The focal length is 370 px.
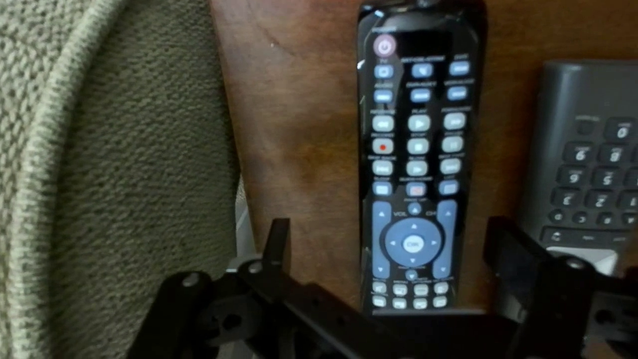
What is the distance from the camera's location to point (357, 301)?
0.220 metres

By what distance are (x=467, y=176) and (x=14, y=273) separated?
0.512 feet

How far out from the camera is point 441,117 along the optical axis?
14.5 centimetres

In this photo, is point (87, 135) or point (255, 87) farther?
point (255, 87)

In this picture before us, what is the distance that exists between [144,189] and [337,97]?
3.67 inches

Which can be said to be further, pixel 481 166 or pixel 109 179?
pixel 481 166

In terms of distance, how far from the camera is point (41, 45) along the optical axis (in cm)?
11.1

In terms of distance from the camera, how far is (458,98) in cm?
14.2

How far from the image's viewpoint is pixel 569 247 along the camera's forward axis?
162mm

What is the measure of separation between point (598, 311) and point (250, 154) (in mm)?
154

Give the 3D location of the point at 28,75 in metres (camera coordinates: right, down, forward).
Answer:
(-0.086, -0.031, 0.107)

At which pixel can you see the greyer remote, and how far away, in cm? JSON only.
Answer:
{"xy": [590, 154], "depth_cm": 14.6}

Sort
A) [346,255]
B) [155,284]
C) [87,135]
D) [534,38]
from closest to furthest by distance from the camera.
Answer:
1. [87,135]
2. [155,284]
3. [534,38]
4. [346,255]

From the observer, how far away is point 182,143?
0.500 ft

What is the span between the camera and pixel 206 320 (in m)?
0.104

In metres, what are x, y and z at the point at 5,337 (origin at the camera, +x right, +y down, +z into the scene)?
(-0.084, 0.041, 0.097)

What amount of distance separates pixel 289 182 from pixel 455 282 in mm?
96

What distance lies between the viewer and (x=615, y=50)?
0.156 metres
